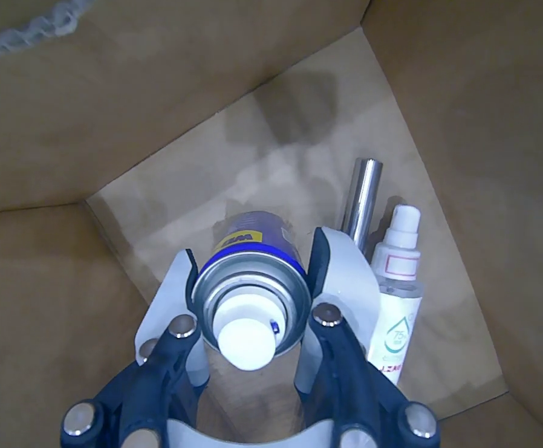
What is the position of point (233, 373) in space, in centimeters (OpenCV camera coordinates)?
(-3.1, 12.1, 22.8)

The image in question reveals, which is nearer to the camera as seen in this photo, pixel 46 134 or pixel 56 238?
pixel 46 134

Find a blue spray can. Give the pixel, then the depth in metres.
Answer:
(253, 243), 0.103 metres

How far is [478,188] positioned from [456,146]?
0.078 feet

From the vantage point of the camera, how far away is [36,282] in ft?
0.48

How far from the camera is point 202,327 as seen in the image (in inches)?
3.85

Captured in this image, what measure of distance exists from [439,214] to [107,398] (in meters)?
0.20

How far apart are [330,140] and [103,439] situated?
182mm

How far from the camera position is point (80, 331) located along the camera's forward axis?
0.16 m

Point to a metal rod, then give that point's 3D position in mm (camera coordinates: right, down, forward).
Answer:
[363, 195], at (57, -16, 185)

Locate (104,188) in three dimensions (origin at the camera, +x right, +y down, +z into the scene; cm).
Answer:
(-11.9, -2.4, 20.4)

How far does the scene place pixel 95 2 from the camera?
0.07 metres

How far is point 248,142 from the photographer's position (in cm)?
19.5

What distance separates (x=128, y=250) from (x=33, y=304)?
3.00 inches

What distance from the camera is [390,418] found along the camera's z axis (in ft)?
0.23

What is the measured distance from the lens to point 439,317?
21.3 centimetres

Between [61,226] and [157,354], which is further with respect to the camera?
[61,226]

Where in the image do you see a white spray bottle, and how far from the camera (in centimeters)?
[395, 306], 17.6 centimeters

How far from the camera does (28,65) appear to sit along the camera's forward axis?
0.246 feet
